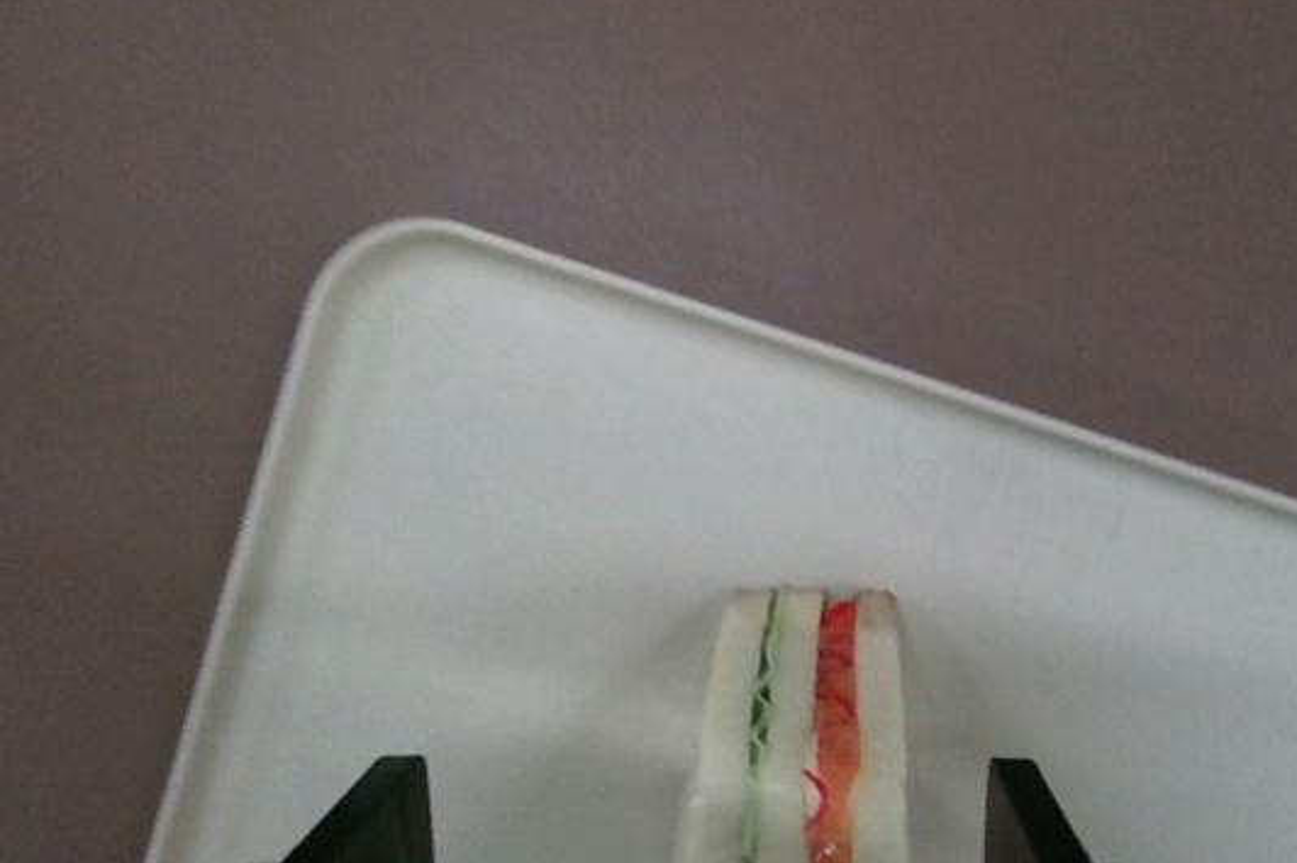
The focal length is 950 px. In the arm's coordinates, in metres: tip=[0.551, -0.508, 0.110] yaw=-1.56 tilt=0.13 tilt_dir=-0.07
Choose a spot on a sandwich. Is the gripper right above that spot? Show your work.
Sandwich: pixel (798, 834)
Where the gripper would land: (732, 672)
Gap right in the image ≈ 0.015 m
Gap up in the image ≈ -0.024 m
Image right, in the arm's axes = (cos(yaw), sin(yaw)) = (cos(-1.56), sin(-1.56)) = (0.011, -1.000)
Image up, in the arm's axes = (-sin(yaw), cos(yaw)) = (1.000, 0.011)
Move = gap right · image right + gap up · image up = 0.015 · (0.011, -1.000) + (-0.024) · (1.000, 0.011) = (-0.024, -0.015) m
Target = tip + move = (0.551, -0.508) + (-0.024, -0.015) = (0.527, -0.523) m
Length of the move = √((-0.024)² + (-0.015)²) = 0.028 m
Lined up (within 0.02 m)? 0.028 ≥ 0.02, so no
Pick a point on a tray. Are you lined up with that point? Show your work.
Tray: pixel (464, 505)
Where the gripper would land: (732, 672)
Gap right in the image ≈ -0.077 m
Gap up in the image ≈ 0.039 m
Image right, in the arm's axes = (cos(yaw), sin(yaw)) = (cos(-1.56), sin(-1.56)) = (0.011, -1.000)
Image up, in the arm's axes = (-sin(yaw), cos(yaw)) = (1.000, 0.011)
Move = gap right · image right + gap up · image up = -0.077 · (0.011, -1.000) + 0.039 · (1.000, 0.011) = (0.038, 0.077) m
Target = tip + move = (0.551, -0.508) + (0.038, 0.077) = (0.589, -0.431) m
Length of the move = √(0.038² + 0.077²) = 0.086 m
Lined up (within 0.02 m)? 0.086 ≥ 0.02, so no
